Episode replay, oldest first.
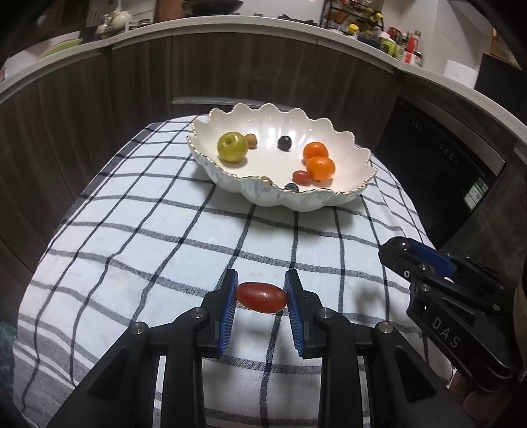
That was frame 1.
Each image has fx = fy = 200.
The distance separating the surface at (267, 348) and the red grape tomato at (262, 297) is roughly 8.2 centimetres.
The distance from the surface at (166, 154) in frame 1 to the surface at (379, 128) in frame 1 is 92.7 centimetres.
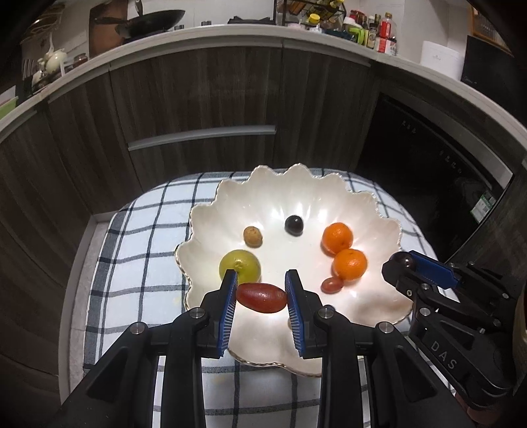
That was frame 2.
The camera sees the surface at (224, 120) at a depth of 65.3 centimetres.
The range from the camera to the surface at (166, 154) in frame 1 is 31.9 centimetres.
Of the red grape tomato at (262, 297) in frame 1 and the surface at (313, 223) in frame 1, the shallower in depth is the red grape tomato at (262, 297) in frame 1.
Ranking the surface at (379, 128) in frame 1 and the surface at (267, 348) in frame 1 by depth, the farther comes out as the surface at (379, 128) in frame 1.
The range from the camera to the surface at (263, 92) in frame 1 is 72.1 centimetres.
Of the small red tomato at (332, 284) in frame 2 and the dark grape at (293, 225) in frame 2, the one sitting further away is the dark grape.
